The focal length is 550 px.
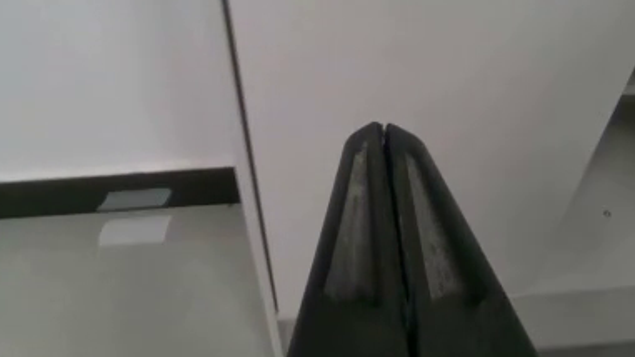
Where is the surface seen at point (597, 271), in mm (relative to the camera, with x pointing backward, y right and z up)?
(-432, 227, -75)

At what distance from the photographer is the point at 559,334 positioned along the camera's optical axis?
48.9 cm

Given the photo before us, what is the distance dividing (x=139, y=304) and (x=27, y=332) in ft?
0.318

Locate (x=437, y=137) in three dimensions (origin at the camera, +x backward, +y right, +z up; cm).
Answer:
(-31.1, 6.9, 2.4)

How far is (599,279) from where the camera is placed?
1.402 feet

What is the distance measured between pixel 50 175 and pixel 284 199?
1.067 ft

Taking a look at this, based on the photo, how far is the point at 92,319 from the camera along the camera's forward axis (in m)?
0.498

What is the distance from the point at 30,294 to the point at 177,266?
13.4 cm

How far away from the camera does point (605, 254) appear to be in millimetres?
440

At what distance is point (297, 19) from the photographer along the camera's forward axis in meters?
0.255

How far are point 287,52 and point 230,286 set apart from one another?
0.305 m

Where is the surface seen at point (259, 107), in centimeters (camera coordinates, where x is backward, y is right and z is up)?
(-28.5, -3.0, 3.7)

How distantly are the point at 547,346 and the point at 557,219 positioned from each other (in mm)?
183

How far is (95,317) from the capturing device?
0.499 m

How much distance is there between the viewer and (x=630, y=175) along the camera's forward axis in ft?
1.615

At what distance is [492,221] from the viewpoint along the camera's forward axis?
364 millimetres

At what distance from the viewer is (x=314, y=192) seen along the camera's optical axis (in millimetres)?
334

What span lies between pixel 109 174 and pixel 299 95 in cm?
33.3
